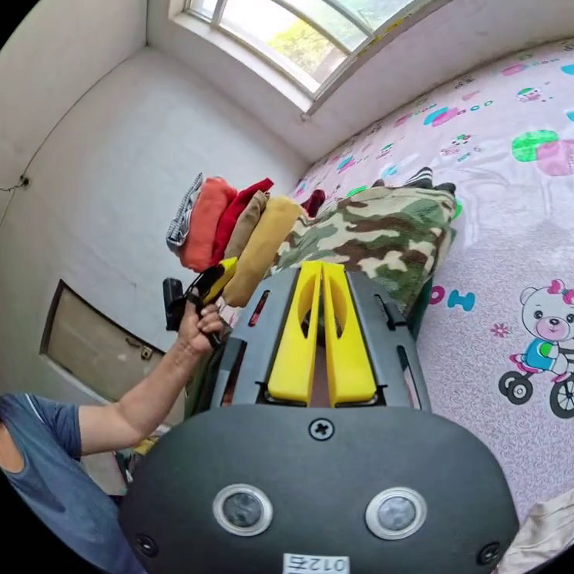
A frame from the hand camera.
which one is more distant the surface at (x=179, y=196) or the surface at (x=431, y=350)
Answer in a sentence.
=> My answer is the surface at (x=179, y=196).
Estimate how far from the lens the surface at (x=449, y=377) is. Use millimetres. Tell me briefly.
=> 243 mm from the camera.
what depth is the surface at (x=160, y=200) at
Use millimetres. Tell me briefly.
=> Around 1877 mm.
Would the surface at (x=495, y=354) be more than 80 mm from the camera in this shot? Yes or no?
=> Yes.
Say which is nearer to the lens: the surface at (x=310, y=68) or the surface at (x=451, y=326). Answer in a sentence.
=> The surface at (x=451, y=326) is closer.
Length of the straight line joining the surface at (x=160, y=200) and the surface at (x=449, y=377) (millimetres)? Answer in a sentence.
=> It comes to 2430 mm.
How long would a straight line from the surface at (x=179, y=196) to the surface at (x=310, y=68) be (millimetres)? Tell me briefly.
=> About 1864 mm.
